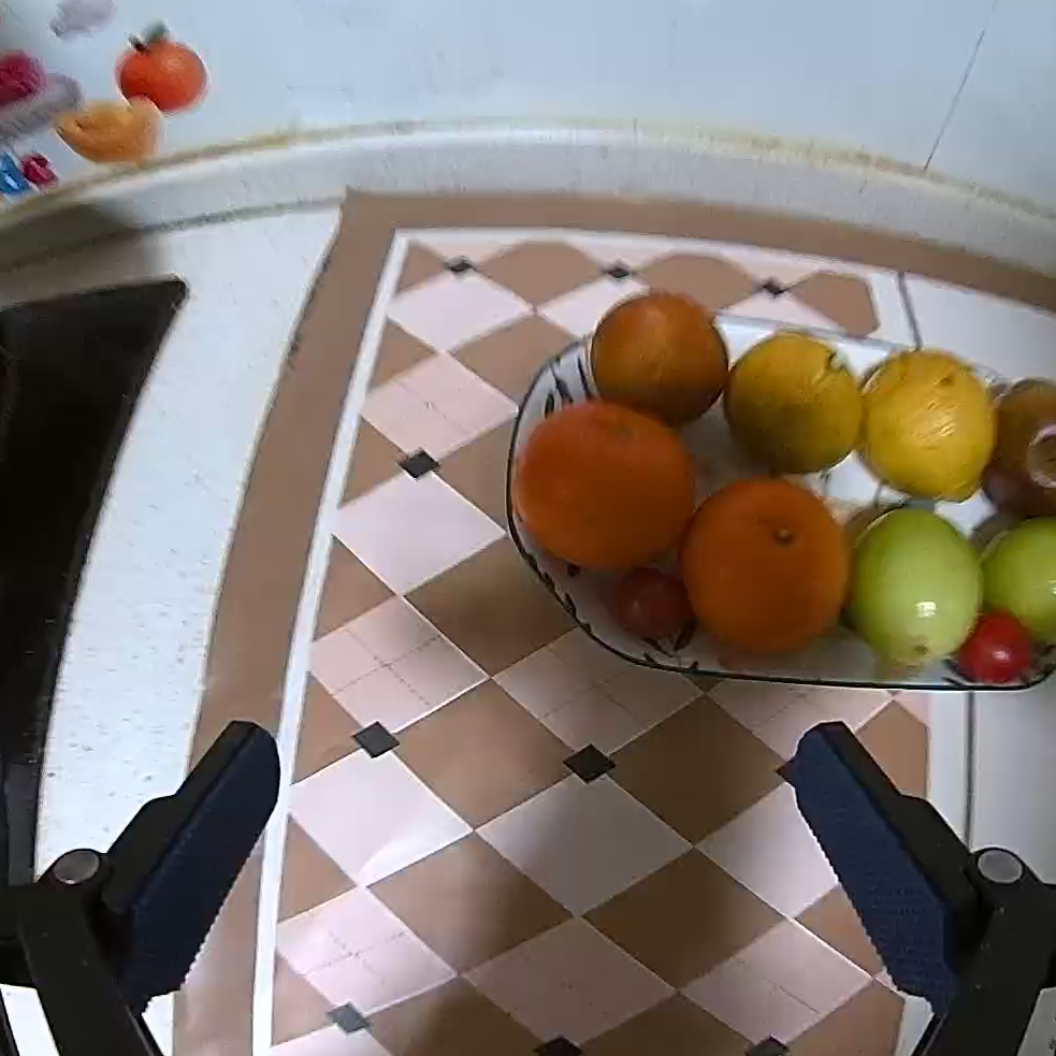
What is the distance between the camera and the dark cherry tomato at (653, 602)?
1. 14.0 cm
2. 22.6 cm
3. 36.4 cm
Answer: 2
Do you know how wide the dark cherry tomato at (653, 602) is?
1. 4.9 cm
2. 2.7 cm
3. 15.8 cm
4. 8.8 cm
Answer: 2
